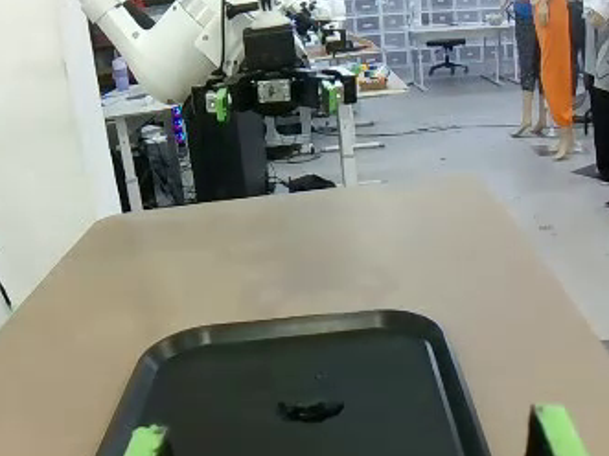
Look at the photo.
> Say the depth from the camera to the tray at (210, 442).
approximately 44.7cm
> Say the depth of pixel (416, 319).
approximately 54.8cm
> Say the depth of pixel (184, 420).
approximately 47.5cm
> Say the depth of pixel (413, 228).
approximately 78.1cm
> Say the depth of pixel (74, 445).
approximately 46.2cm
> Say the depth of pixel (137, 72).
approximately 75.6cm
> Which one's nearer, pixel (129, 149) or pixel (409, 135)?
pixel (129, 149)
